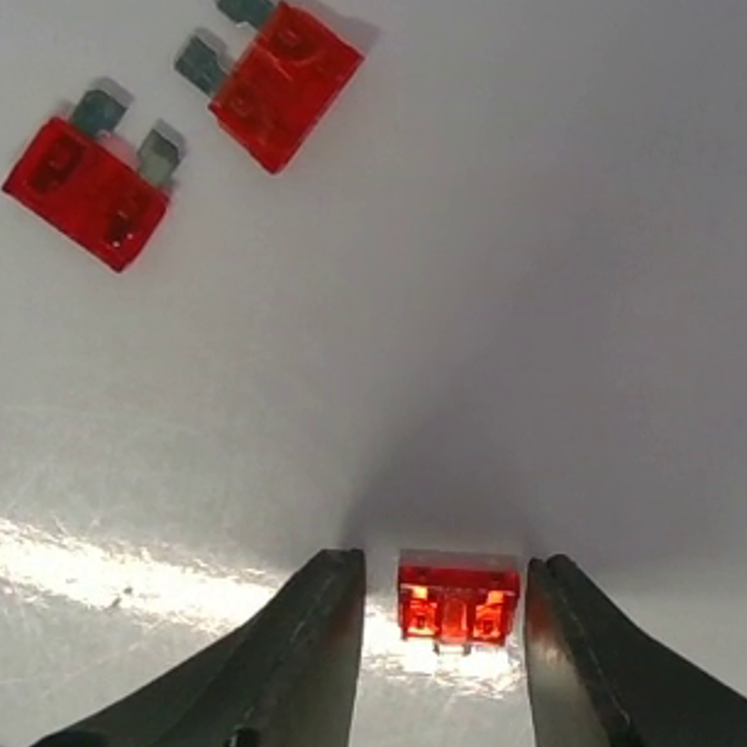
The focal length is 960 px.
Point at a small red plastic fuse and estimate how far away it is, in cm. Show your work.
Location: (457, 596)
Endpoints: (455, 645), (460, 554)
Size in pixels = √((460 - 455)² + (645 - 554)²) = 91 px
Physical size ≈ 1.5 cm
Depth = focal length × physical size / size in pixels = 960 × 1.5 / 91 = 15.8 cm
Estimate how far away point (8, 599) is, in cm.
15.2
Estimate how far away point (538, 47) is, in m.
0.122
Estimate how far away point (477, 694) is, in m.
0.160
